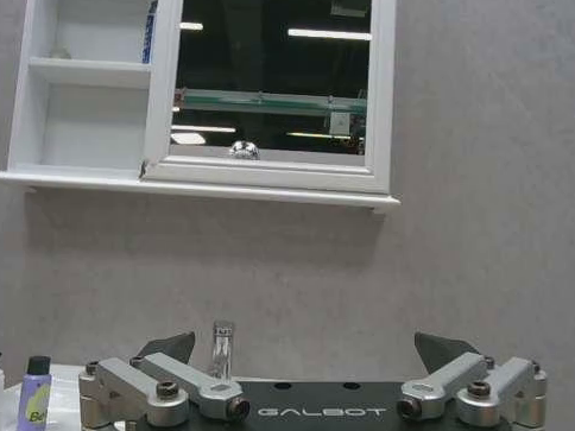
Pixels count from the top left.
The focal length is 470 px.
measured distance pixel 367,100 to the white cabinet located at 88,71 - 57.5 cm
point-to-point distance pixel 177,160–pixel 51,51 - 41.4 cm
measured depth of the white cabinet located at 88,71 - 95.6 cm
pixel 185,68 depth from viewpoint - 94.7 cm
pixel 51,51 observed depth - 101.7 cm
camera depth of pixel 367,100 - 94.1 cm
